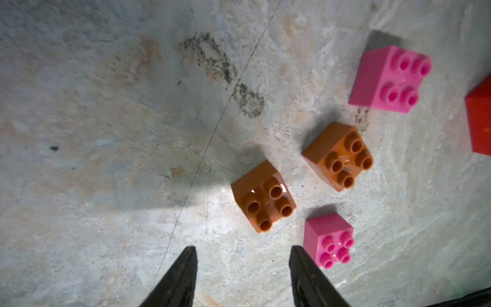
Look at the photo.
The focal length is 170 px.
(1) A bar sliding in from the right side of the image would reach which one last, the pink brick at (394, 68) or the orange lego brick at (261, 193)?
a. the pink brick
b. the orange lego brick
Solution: b
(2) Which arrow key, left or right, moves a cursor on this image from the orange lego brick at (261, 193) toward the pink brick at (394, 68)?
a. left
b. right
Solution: b
